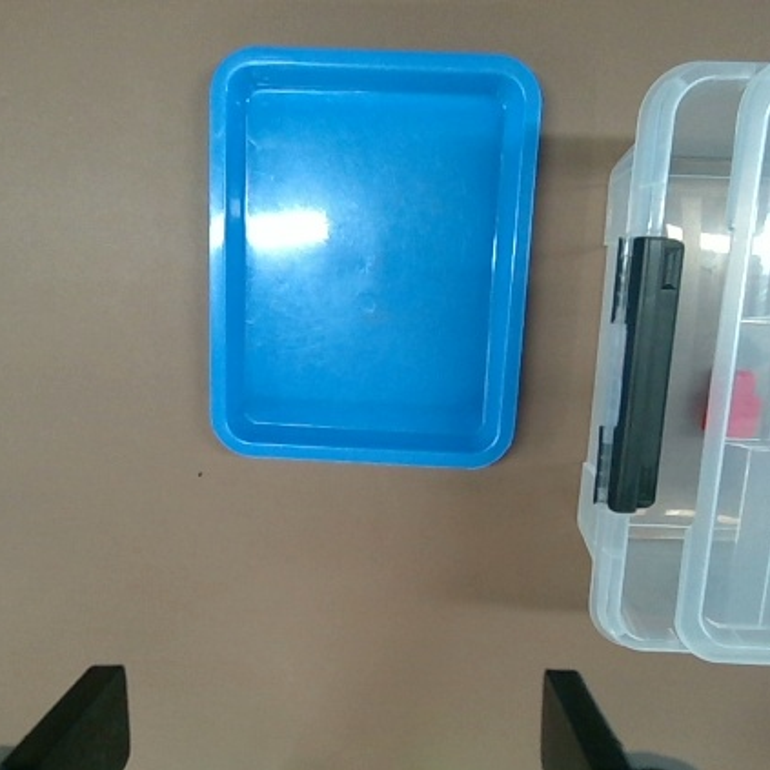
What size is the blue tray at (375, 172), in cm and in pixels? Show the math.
Actual span ~ 32.9 cm
Edge pixels: (363, 461), (377, 52)
Apparent span = sqrt((377 - 363)**2 + (461 - 52)**2) = 409 px
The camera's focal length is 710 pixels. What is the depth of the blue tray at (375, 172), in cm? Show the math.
Depth = focal length * actual span / apparent span = 710 * 32.9 / 409 = 57.1 cm
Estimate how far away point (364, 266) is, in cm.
60.7
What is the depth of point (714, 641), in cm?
49.0
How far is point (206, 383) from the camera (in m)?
0.634
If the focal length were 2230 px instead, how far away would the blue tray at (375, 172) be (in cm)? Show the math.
Depth = focal length * actual span / apparent span = 2230 * 32.9 / 409 = 179.4 cm
